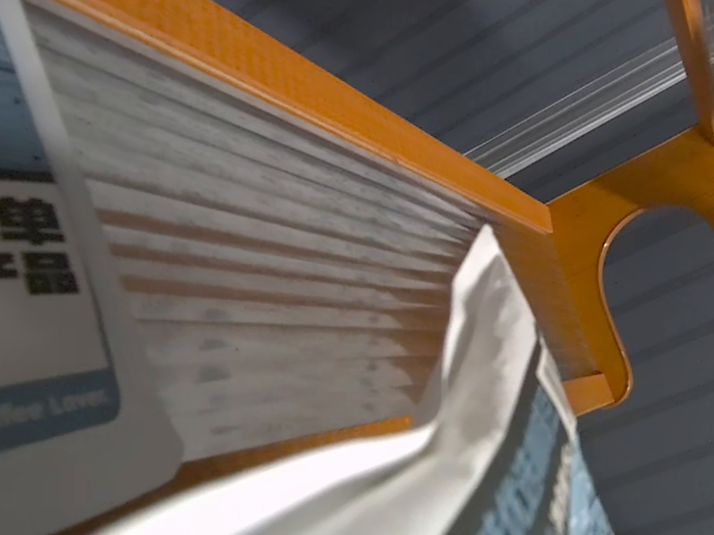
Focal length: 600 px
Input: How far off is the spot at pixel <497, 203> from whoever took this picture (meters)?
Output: 0.354
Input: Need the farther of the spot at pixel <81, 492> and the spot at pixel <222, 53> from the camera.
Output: spot at pixel <222, 53>
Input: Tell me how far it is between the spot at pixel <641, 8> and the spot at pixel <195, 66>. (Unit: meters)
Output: 0.536
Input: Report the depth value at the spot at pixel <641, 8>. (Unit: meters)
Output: 0.562
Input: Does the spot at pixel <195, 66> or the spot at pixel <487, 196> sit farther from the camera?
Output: spot at pixel <487, 196>
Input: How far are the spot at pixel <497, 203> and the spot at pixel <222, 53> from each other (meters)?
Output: 0.202
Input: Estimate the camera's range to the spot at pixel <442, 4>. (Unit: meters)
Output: 0.516
